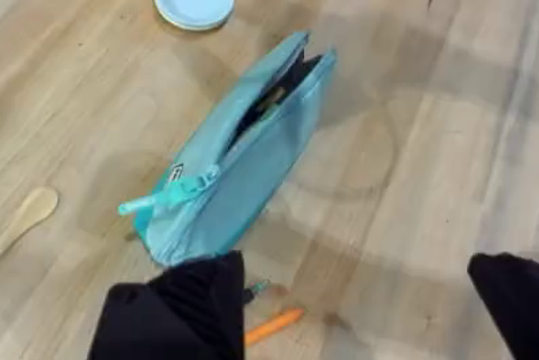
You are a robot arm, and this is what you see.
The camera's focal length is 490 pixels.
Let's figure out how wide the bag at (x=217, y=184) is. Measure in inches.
3.2
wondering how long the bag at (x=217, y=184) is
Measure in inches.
8.5
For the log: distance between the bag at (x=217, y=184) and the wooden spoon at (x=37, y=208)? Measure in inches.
6.6
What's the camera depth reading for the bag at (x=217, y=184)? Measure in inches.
13.7
